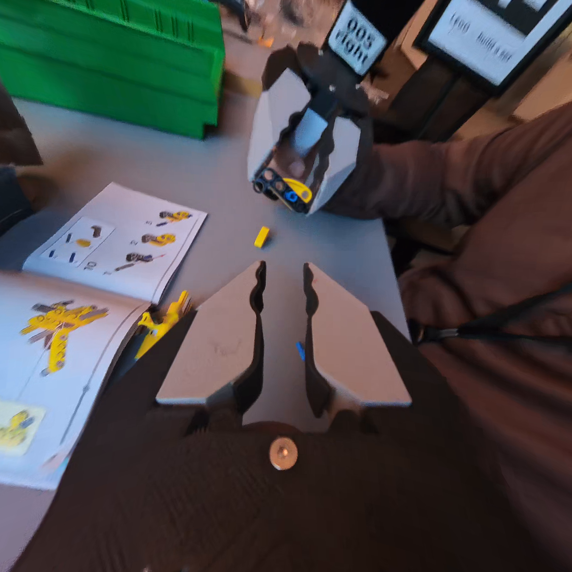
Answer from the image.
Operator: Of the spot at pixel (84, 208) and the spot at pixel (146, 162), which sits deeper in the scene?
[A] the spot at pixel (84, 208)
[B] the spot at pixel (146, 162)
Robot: [B] the spot at pixel (146, 162)
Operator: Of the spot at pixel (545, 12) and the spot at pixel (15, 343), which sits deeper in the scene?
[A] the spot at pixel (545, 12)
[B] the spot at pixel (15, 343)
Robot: [A] the spot at pixel (545, 12)
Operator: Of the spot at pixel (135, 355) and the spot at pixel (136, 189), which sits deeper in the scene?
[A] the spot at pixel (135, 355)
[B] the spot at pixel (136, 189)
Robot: [B] the spot at pixel (136, 189)
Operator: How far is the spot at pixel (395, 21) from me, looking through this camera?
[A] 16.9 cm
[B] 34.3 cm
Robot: [A] 16.9 cm
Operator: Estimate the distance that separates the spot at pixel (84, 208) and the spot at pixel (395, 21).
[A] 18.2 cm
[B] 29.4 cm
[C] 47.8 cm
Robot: [B] 29.4 cm
